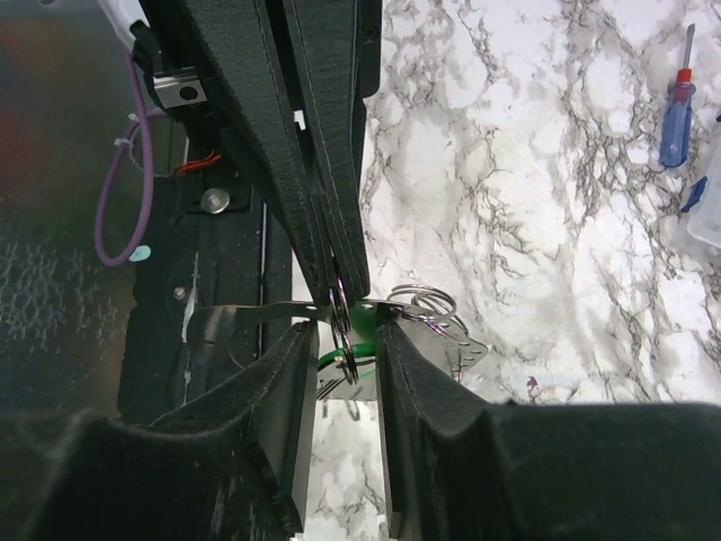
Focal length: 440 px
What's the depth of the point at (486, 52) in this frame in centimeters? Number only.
51.3
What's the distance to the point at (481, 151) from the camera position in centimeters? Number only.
46.4
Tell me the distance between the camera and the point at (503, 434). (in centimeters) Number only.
3.1
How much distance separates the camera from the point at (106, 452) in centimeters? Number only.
3.6
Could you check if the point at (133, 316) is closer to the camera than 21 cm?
No
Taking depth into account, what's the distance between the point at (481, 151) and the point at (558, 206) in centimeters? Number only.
9.7
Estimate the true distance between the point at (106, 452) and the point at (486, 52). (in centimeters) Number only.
57.4
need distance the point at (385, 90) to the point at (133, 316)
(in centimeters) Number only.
35.8
